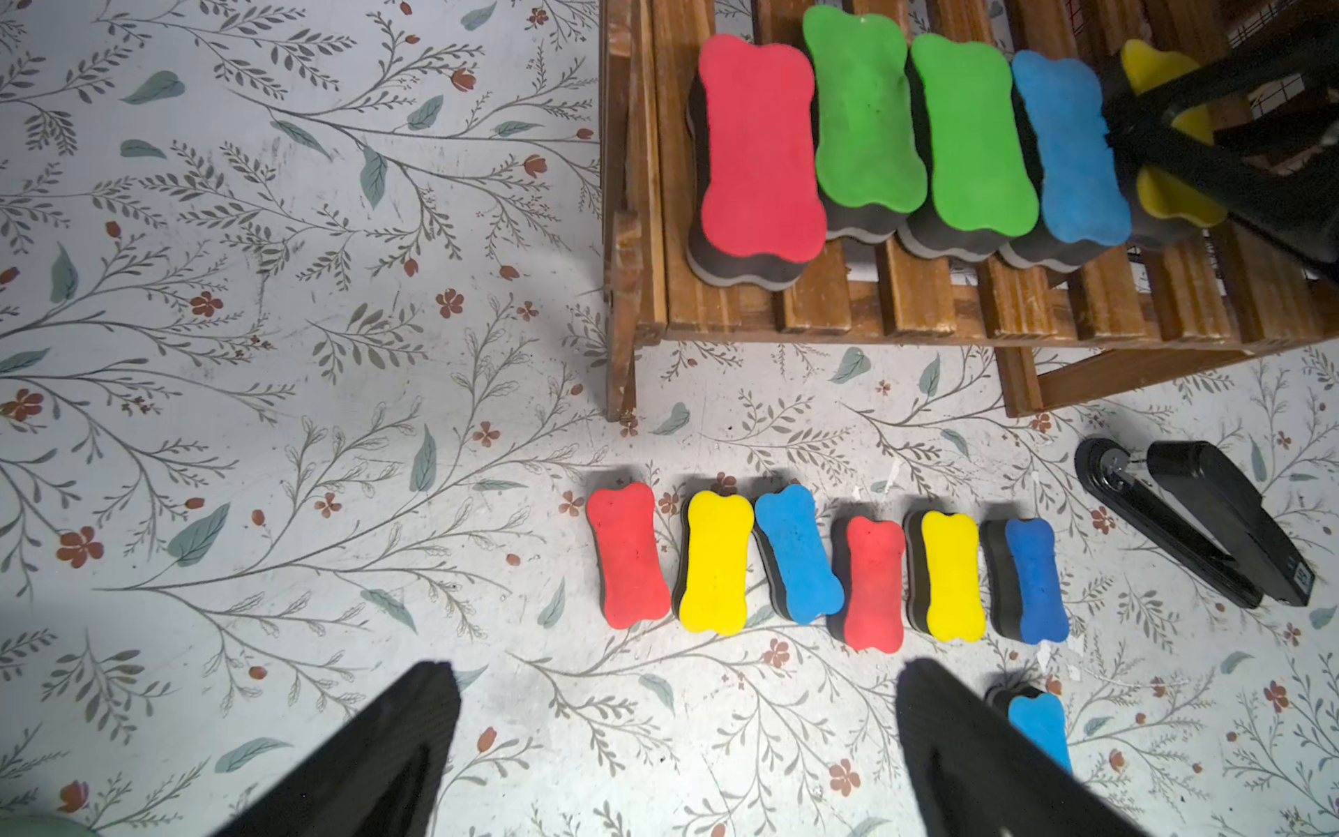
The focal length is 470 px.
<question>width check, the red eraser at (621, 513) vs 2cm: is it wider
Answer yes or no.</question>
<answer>yes</answer>
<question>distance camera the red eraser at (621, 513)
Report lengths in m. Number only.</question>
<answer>0.256</answer>
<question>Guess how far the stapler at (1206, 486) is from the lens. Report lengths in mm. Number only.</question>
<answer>280</answer>
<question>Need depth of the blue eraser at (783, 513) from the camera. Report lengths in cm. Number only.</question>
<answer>27.4</answer>
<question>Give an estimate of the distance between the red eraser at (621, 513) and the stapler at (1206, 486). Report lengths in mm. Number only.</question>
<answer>349</answer>
